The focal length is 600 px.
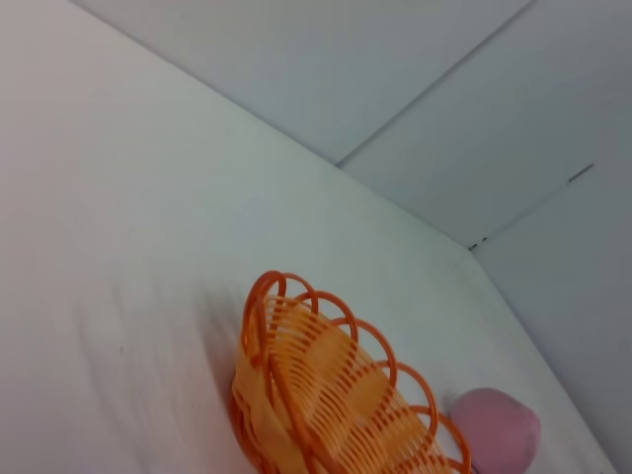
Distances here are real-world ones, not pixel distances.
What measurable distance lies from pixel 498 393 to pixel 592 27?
0.368 metres

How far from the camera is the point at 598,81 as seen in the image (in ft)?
2.121

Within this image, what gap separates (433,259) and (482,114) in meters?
0.168

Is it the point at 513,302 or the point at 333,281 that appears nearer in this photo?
the point at 333,281

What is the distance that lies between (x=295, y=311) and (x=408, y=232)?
0.406m

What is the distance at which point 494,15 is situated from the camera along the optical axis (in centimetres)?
50.7

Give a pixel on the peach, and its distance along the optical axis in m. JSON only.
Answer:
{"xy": [496, 433], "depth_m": 0.391}

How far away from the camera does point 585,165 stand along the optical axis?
0.797 meters

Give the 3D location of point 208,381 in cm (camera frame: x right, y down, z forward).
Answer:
(-4.1, 5.8, 24.8)

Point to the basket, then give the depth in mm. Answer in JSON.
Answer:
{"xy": [326, 396], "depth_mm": 285}

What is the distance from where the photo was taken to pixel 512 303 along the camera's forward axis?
0.840 m

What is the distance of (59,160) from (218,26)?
20.0 centimetres

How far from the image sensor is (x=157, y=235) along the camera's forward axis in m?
0.285

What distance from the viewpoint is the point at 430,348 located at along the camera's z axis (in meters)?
0.484

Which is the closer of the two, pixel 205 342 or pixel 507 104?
pixel 205 342

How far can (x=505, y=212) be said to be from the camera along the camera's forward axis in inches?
32.54

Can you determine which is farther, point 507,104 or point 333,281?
point 507,104

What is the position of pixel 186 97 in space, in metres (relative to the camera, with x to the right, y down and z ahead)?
(-0.085, -0.099, 0.417)

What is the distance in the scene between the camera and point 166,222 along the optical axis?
0.975 feet
